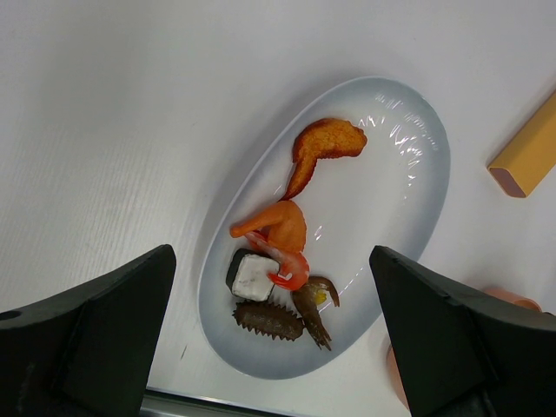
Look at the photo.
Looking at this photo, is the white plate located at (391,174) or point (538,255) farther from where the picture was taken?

My answer is point (538,255).

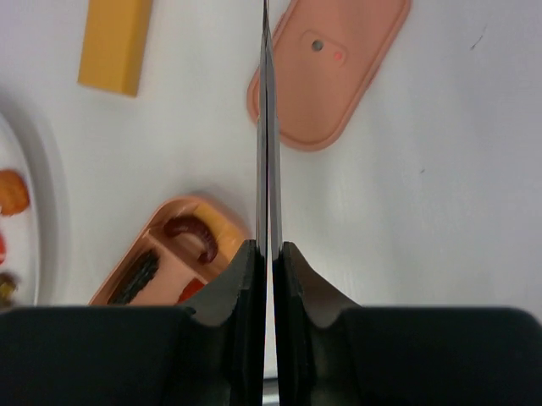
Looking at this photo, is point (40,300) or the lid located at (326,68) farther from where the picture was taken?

My answer is point (40,300).

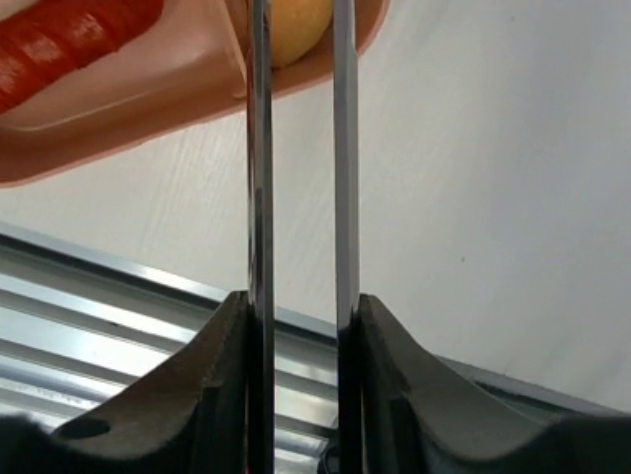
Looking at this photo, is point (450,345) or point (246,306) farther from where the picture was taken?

My answer is point (450,345).

